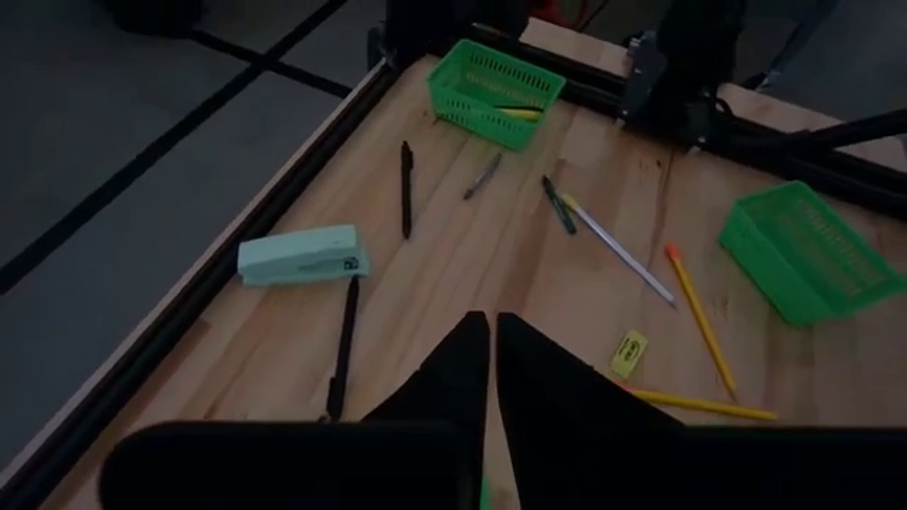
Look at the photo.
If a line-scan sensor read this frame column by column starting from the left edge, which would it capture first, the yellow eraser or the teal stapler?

the teal stapler

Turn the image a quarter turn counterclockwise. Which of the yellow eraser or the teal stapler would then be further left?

the teal stapler

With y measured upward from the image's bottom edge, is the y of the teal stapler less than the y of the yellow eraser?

no

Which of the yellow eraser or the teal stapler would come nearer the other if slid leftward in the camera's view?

the yellow eraser

